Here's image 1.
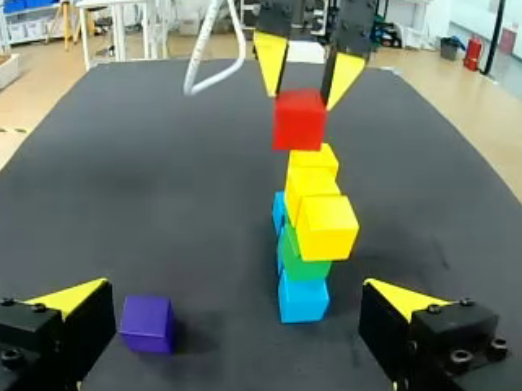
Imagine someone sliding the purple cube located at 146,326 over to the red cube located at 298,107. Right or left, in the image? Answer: Right
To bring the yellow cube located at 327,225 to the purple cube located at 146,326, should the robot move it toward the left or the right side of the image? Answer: Left
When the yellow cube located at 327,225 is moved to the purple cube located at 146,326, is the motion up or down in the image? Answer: Down
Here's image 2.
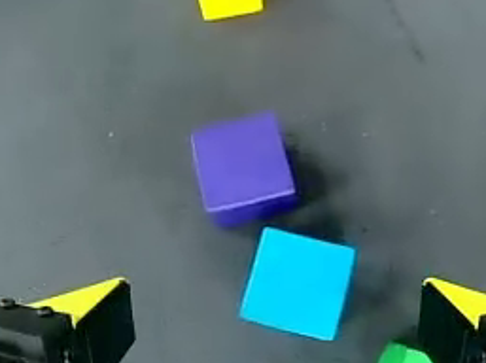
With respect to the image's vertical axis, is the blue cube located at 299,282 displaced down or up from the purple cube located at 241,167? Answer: Down
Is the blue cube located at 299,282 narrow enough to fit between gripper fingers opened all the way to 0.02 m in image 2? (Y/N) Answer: N
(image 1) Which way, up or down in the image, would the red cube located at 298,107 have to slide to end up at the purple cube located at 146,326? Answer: Down
